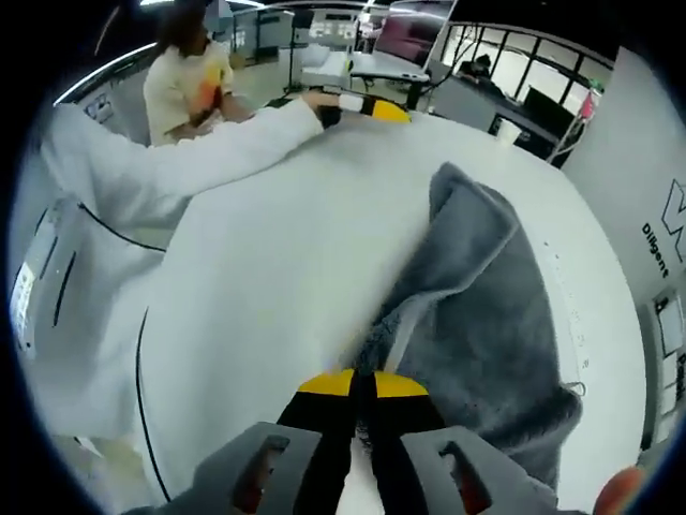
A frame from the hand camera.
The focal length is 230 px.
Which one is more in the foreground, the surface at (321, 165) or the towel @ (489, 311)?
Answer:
the towel @ (489, 311)
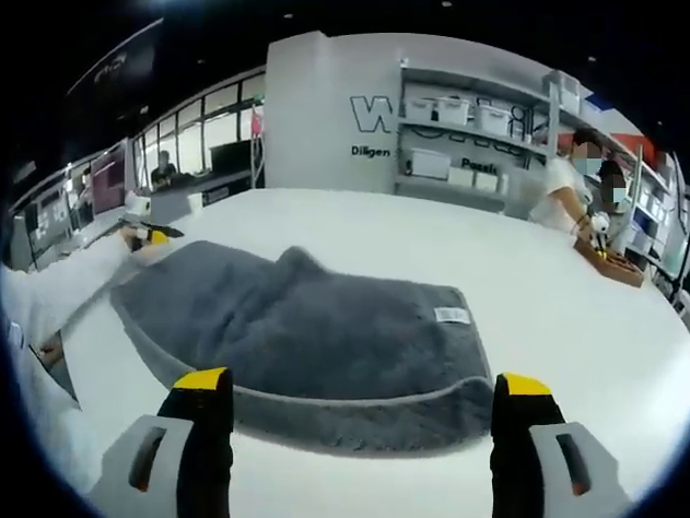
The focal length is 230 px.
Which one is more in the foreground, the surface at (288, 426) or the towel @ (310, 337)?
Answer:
the surface at (288, 426)
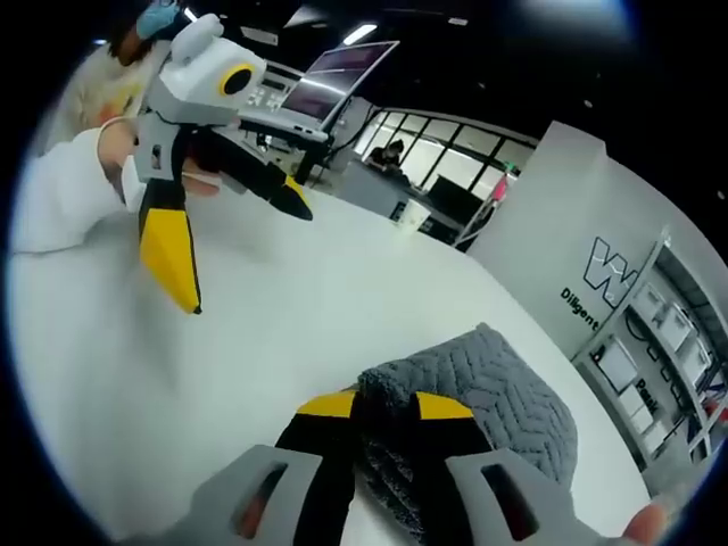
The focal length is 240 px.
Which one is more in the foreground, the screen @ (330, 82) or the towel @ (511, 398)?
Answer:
the towel
